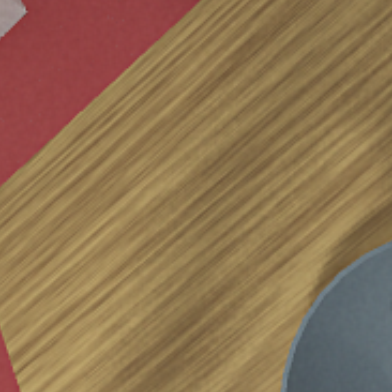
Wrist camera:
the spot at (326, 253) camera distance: 0.268 m
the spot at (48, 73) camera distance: 2.110 m
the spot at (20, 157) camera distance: 2.017 m
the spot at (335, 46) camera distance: 0.320 m
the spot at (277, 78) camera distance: 0.340 m
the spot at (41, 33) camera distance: 2.241 m
